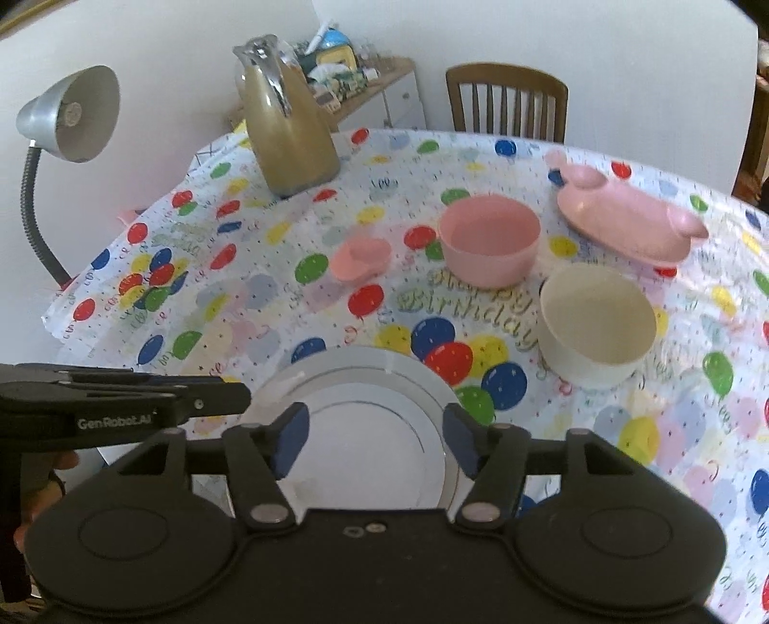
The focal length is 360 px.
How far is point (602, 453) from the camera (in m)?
0.073
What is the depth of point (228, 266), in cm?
48.0
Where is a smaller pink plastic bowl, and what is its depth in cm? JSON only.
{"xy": [489, 234], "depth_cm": 38.8}
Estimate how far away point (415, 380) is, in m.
0.295
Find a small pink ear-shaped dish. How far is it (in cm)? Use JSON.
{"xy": [359, 258], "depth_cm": 41.4}
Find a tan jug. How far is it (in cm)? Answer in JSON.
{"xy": [289, 135], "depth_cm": 49.8}
